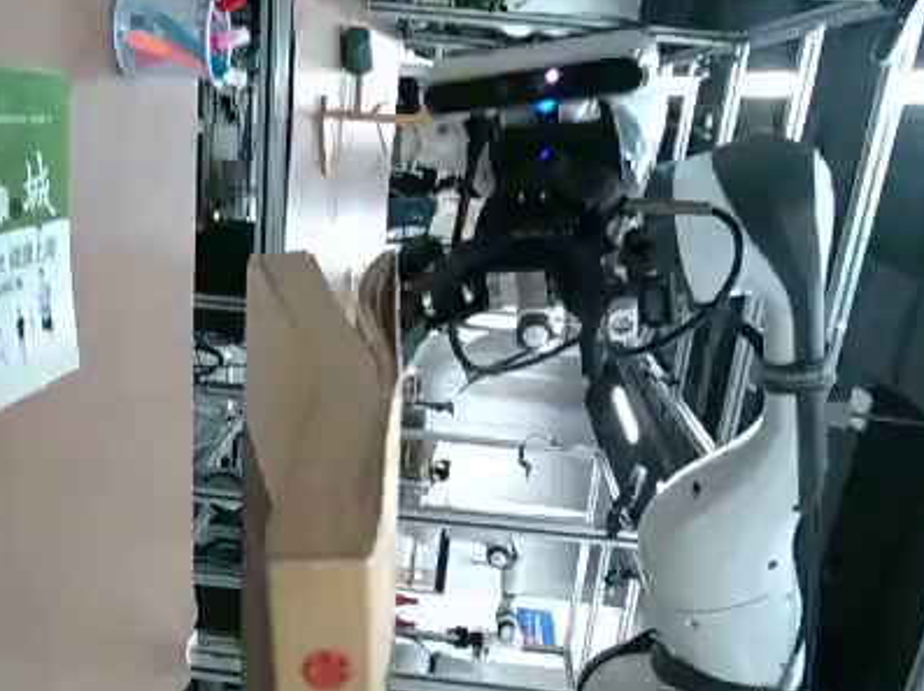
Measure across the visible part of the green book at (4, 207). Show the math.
Real size ≈ 23.6 cm
Edges: (0, 68), (12, 403)
Size in pixels = √((12 - 0)² + (403 - 68)²) = 335 px
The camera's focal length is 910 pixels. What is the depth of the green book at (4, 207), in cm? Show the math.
Depth = focal length · real size / size in pixels = 910 · 23.6 / 335 = 64.1 cm
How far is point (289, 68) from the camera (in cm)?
181.3
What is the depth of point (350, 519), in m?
0.100
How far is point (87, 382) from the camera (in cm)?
92.5
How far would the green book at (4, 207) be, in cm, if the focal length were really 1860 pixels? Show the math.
Depth = focal length · real size / size in pixels = 1860 · 23.6 / 335 = 131.0 cm
